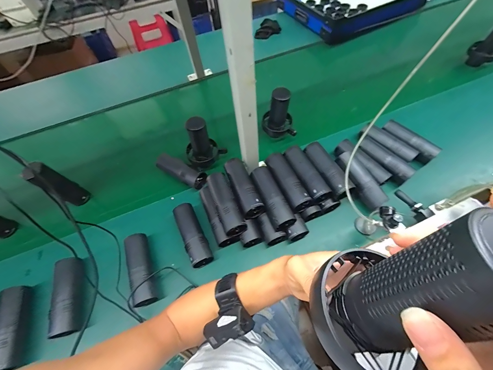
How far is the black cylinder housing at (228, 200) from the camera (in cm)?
55.7
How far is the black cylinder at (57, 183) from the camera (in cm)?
60.9
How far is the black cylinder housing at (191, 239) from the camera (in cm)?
57.8
